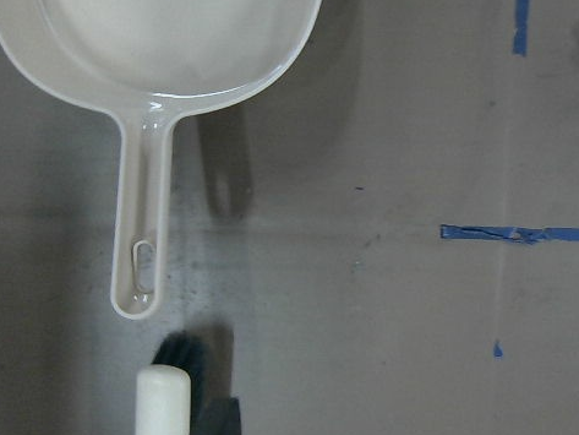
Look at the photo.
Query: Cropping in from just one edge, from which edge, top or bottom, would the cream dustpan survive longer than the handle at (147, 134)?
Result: bottom
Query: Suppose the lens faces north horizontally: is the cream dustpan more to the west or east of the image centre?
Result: west
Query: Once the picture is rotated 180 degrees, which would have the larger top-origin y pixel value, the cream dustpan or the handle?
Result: the cream dustpan
